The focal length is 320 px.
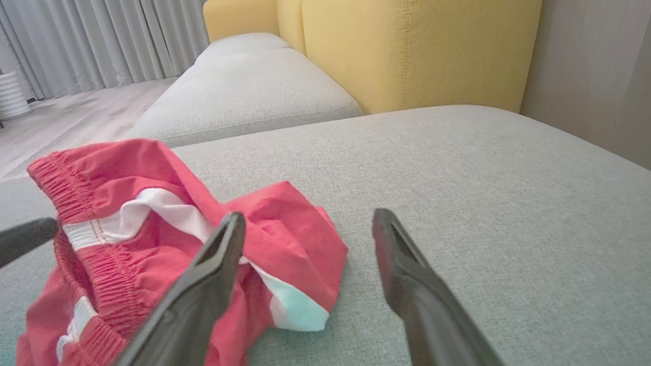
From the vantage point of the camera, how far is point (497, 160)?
1.175ft

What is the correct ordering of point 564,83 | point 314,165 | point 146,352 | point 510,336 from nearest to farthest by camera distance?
point 146,352 < point 510,336 < point 314,165 < point 564,83

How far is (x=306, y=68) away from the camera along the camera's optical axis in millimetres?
1046

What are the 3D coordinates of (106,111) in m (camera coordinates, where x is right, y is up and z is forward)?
(-1.722, 0.567, 2.420)

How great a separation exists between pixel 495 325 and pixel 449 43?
0.582 m

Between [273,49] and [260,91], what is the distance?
33.43 inches

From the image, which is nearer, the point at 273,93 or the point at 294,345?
the point at 294,345

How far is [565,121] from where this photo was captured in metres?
0.678

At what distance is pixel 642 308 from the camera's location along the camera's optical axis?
201 millimetres

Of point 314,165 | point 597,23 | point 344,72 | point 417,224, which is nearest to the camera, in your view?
point 417,224

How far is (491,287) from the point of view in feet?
0.715

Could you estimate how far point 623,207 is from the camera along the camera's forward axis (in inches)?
11.05

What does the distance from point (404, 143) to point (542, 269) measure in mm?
216

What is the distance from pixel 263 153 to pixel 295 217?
0.210 m

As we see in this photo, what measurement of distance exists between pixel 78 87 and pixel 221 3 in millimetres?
1974

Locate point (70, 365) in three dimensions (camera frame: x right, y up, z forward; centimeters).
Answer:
(-11.6, -8.3, 13.2)

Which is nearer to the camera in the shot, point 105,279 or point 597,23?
point 105,279

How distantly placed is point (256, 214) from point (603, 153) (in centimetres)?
40.6

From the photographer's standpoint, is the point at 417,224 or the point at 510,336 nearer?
the point at 510,336

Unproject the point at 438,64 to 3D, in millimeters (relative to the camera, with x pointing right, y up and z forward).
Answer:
(222, 234, 654)

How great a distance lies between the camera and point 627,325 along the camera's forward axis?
19.3cm

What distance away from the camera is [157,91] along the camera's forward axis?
9.398 feet

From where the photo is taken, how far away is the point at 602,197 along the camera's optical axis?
294 millimetres
